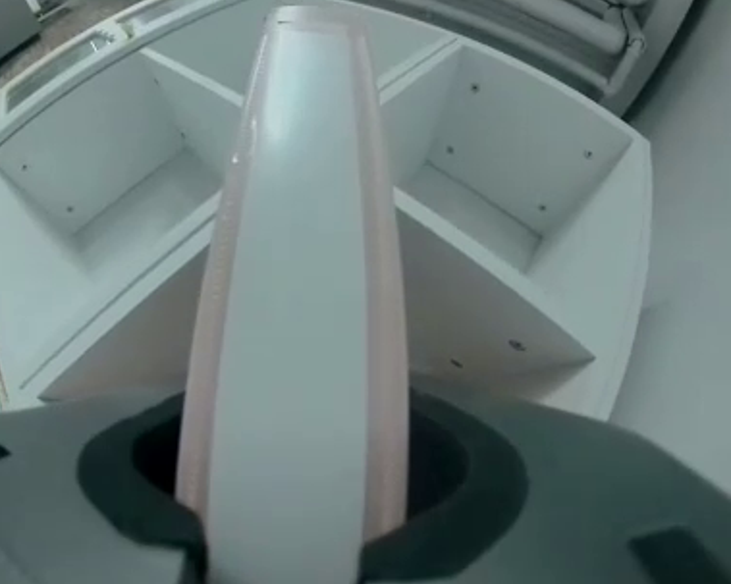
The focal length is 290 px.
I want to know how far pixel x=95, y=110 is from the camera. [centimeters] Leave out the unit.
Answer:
27.9
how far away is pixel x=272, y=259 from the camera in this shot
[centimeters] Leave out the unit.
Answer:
7.1
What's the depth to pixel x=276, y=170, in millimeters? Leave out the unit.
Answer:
76
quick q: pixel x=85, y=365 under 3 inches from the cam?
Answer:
No.
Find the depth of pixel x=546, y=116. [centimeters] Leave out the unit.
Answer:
33.0
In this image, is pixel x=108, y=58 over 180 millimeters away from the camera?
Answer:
Yes.
